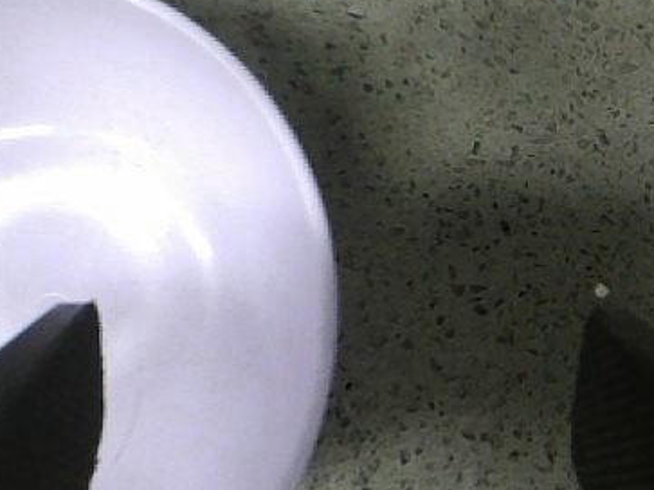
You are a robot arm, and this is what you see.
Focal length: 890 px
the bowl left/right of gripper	left
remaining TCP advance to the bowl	97 millimeters
